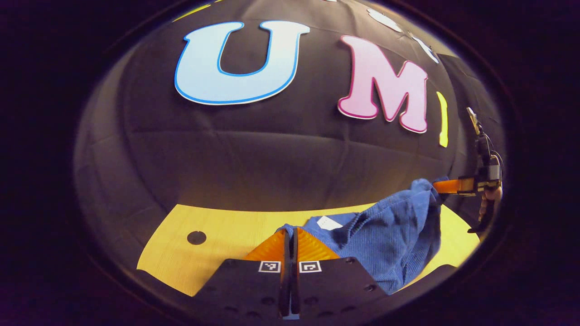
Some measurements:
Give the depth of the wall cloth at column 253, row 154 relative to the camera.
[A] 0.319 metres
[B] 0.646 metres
[A] 0.319 metres
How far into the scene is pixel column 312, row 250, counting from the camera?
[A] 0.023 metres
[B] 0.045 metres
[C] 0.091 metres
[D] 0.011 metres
[C] 0.091 metres
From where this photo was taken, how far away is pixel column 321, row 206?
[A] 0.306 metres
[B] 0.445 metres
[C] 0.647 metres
[B] 0.445 metres
